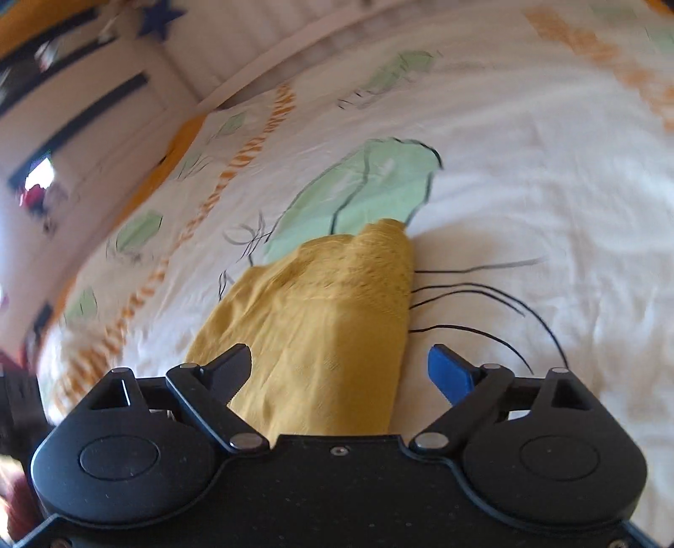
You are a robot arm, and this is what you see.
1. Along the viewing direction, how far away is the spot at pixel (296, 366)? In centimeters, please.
19.1
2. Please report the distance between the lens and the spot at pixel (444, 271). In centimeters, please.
21.7
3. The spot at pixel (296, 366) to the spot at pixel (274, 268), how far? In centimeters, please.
13.4
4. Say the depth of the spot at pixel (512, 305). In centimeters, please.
17.7
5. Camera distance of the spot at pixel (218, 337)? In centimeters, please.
29.0
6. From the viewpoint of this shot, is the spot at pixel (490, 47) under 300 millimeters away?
No.
